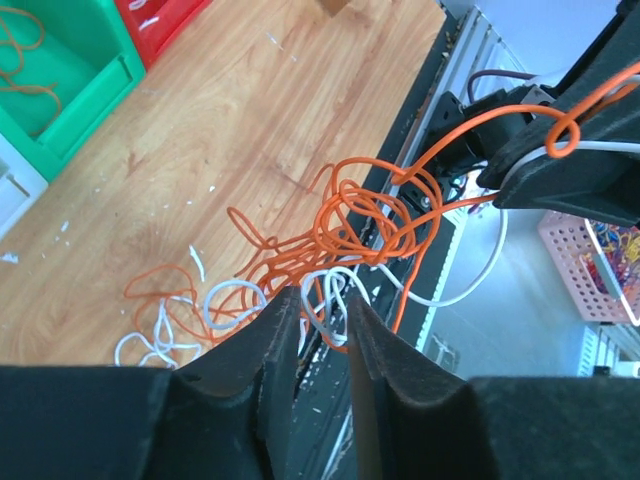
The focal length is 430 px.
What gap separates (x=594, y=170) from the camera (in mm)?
132

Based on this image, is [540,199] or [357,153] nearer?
[540,199]

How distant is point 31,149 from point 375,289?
1.144 feet

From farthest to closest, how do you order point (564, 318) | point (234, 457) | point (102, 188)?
point (564, 318) → point (102, 188) → point (234, 457)

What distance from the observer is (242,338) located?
9.6 cm

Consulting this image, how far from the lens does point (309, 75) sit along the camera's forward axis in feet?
1.620

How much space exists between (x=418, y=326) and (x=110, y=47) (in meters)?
0.417

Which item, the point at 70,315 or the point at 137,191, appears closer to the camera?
the point at 70,315

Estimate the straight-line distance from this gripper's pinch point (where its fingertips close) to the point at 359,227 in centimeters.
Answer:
35.8

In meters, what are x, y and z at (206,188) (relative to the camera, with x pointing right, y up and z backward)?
(-0.105, 0.048, -0.401)

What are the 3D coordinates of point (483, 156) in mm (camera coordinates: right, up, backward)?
(201, 103, -530)

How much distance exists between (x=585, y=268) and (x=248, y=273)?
54.3 cm

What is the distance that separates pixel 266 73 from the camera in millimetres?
462

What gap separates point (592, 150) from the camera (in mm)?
119

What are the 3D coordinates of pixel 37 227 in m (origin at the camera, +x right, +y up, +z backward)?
(-0.211, 0.009, -0.321)

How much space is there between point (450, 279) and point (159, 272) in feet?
1.198

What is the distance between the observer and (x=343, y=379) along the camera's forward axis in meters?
0.446

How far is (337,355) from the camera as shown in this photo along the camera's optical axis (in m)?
0.449

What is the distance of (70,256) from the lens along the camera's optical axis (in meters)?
0.330

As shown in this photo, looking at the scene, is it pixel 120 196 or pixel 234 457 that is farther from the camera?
pixel 120 196

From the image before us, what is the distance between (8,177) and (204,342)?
191mm

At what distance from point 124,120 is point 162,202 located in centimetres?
7.7

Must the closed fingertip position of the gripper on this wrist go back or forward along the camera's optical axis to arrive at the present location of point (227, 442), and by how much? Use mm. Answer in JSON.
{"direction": "back", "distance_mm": 98}

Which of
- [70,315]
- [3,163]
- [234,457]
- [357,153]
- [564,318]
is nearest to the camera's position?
[234,457]

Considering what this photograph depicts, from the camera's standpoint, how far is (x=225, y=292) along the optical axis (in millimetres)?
394

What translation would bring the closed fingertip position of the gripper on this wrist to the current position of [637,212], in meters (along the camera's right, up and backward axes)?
(0.114, 0.030, -0.004)

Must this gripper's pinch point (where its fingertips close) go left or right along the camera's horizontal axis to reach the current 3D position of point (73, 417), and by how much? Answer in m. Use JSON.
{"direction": "left", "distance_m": 0.019}
